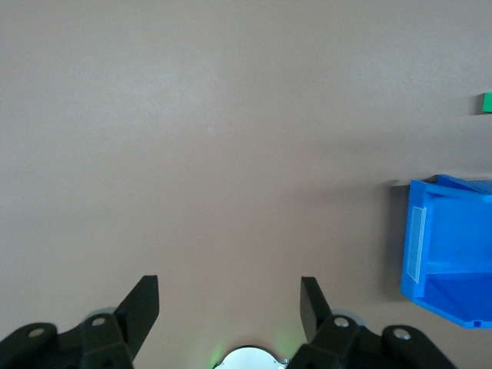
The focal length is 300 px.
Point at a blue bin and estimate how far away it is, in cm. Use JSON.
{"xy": [447, 277], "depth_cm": 61.7}
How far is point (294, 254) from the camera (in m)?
0.62
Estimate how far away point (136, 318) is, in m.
0.12
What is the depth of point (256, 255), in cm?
62.4
